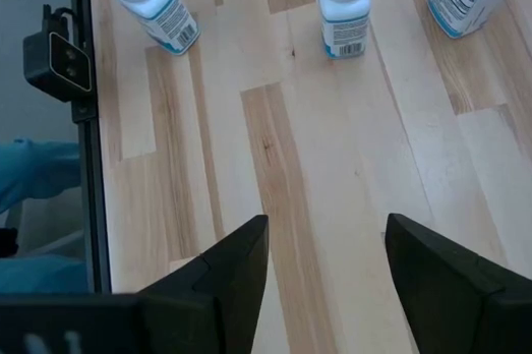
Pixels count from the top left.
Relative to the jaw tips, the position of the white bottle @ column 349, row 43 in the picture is higher.
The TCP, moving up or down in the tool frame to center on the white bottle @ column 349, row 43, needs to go 6.1 cm up.
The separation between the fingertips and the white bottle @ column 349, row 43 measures 21.6 cm.
